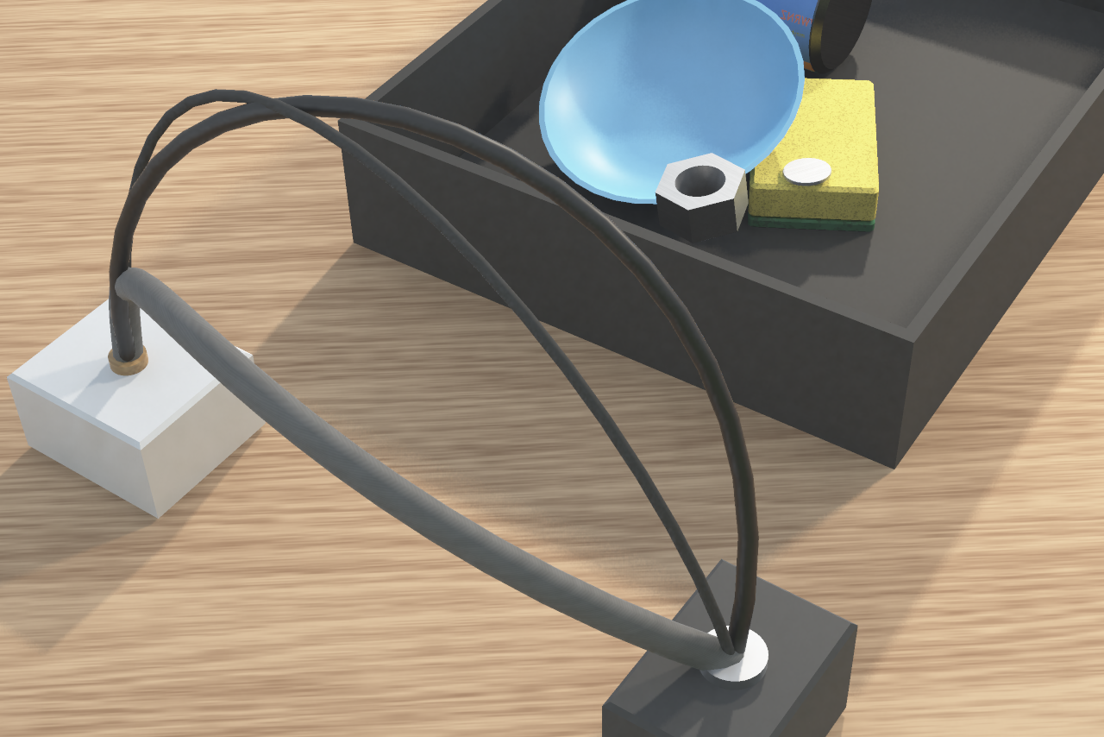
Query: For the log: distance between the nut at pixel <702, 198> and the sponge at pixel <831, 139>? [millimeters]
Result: 107 mm
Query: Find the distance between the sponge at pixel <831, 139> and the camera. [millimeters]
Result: 913 mm
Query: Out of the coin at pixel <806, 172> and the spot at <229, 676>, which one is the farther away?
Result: The coin at pixel <806, 172>
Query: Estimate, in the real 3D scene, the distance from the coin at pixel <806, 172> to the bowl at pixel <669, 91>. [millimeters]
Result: 100 mm
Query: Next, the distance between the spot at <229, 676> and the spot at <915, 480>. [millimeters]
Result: 303 mm
